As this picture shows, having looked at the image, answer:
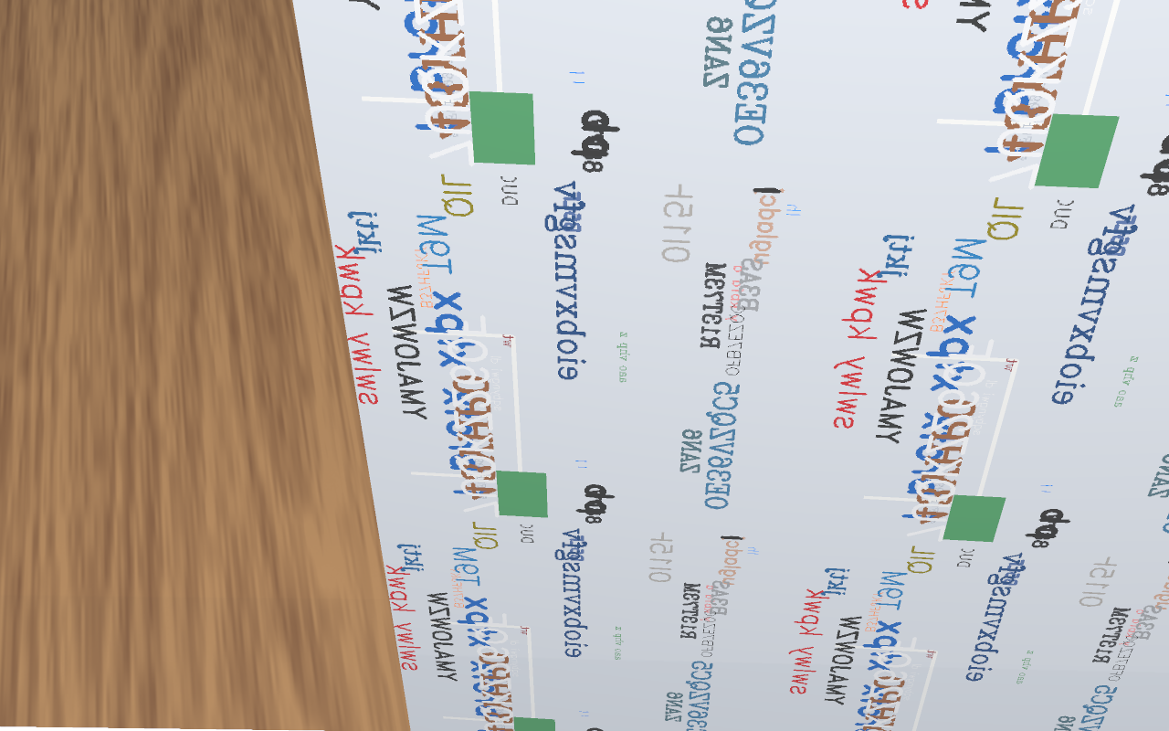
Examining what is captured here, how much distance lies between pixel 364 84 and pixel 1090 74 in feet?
0.352

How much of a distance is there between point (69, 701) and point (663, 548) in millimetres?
227

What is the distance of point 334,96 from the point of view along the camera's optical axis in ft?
0.757

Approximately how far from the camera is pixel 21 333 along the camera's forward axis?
1.821ft

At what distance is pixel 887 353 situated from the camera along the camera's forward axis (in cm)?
26.0

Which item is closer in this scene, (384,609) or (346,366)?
(384,609)

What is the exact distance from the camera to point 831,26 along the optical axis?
21.6 cm

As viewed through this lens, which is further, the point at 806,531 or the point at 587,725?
the point at 587,725

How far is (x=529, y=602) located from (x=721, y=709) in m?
0.056

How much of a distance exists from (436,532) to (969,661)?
0.118 meters

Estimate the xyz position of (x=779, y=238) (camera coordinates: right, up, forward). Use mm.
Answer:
(32, 21, 244)

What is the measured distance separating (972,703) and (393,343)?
0.158 metres

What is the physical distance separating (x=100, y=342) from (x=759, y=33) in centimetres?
39.3

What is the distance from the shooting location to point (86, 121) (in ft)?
2.130

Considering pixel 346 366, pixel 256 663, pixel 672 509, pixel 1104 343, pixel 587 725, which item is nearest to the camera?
pixel 1104 343

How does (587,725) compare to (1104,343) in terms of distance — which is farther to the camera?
(587,725)

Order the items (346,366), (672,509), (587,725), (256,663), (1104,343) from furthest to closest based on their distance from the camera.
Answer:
(346,366)
(256,663)
(587,725)
(672,509)
(1104,343)

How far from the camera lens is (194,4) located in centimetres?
71.5

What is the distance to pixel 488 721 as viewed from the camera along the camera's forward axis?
0.354 m

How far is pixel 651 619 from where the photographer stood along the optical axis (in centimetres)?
32.1

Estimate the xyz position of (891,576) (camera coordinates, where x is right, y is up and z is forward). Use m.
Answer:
(0.062, -0.042, 0.304)

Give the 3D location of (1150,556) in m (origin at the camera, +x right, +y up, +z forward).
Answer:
(0.110, -0.037, 0.293)

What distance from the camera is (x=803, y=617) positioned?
0.316 meters
